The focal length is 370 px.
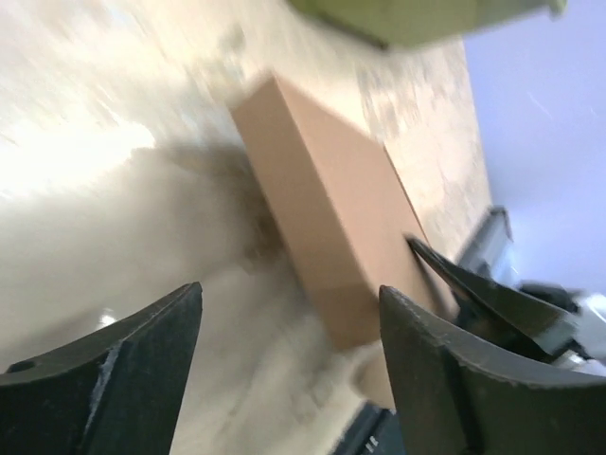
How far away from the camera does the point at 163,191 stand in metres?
0.211

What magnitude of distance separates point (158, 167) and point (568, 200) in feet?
2.454

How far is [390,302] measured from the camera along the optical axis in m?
0.126

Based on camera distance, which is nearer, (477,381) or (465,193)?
(477,381)

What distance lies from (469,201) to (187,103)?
0.521m

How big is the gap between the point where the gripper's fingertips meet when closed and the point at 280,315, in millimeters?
134

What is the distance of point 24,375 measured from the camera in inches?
2.42

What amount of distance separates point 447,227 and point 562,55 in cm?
36.3

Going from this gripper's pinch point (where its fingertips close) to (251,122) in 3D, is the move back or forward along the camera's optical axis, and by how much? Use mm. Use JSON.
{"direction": "forward", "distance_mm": 21}

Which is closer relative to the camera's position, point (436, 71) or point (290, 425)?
point (290, 425)

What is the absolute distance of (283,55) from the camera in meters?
0.293

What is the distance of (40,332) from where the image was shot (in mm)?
164

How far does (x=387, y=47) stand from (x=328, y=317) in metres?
0.365

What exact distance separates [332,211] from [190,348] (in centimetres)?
8.0

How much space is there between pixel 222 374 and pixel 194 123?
6.29 inches

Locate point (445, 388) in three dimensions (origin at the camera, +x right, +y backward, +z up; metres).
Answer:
(0.029, -0.077, -0.033)

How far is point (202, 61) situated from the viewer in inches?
9.26

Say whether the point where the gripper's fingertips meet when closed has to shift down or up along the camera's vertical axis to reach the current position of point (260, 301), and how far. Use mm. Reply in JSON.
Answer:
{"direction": "down", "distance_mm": 26}

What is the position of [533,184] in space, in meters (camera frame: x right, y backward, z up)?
(0.436, -0.710, 0.090)

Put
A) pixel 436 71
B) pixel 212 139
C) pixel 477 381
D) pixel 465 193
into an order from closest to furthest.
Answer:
1. pixel 477 381
2. pixel 212 139
3. pixel 436 71
4. pixel 465 193

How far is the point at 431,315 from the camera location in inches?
4.30

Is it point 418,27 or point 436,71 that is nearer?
point 418,27

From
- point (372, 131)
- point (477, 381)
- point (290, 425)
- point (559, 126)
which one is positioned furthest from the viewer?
point (559, 126)

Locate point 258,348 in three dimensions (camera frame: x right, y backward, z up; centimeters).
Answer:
(-3.5, -25.9, -8.3)

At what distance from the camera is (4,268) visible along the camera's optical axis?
155 mm

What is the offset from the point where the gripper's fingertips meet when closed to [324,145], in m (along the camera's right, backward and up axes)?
(0.016, -0.037, 0.067)

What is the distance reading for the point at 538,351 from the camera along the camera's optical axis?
192mm
